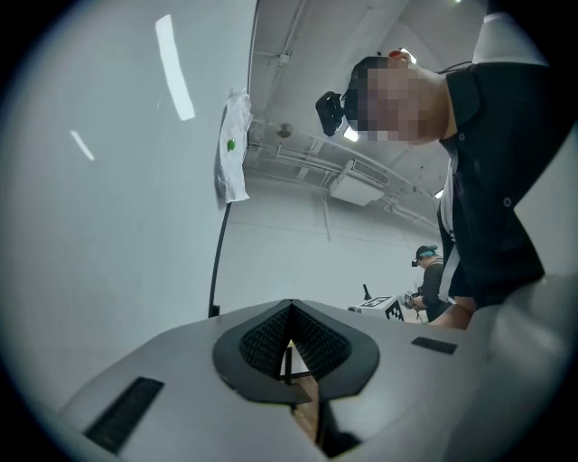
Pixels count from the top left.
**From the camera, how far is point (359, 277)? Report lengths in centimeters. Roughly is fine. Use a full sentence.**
Looking through the camera, point (359, 277) is about 209 cm away.

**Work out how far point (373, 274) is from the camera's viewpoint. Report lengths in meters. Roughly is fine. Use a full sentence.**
The distance between the lens and point (373, 274) is 2.20 m.

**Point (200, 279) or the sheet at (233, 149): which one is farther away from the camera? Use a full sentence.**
Measured from the camera, the farther of point (200, 279) and the sheet at (233, 149) is the sheet at (233, 149).

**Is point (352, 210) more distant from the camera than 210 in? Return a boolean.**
false

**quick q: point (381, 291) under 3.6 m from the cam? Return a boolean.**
true

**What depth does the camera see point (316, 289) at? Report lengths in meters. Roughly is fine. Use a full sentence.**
Relative to the camera, point (316, 289) sits at a depth of 1.82 m.

